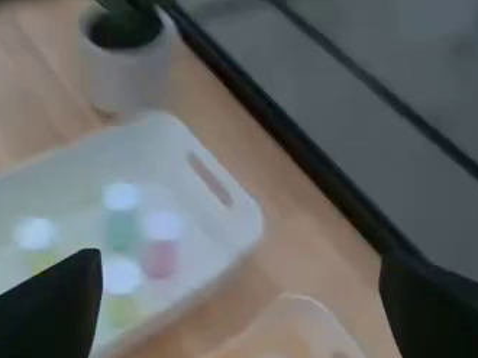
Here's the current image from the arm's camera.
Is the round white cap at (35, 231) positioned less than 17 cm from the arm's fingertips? no
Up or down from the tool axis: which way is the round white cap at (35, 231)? down
